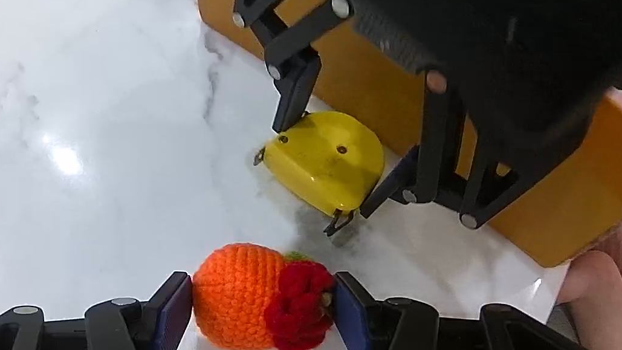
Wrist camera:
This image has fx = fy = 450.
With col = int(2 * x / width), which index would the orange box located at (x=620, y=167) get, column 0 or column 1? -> column 1
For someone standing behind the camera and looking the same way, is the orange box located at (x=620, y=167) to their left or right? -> right
